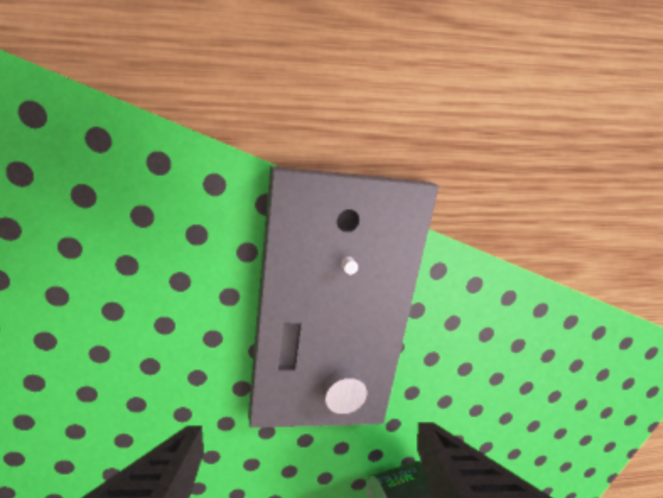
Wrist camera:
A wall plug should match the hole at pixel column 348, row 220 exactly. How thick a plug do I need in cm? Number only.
1.0
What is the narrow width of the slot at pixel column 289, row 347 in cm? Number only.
0.8
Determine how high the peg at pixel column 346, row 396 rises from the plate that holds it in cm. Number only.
0.8
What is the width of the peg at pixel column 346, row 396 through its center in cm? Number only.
2.0
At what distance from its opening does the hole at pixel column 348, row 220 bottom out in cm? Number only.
0.8
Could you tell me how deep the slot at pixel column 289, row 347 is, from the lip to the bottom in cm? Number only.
0.5
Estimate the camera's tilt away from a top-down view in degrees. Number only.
23
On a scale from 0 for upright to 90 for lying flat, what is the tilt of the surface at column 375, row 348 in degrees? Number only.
90
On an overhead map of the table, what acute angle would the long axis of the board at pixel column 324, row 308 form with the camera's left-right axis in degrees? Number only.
82
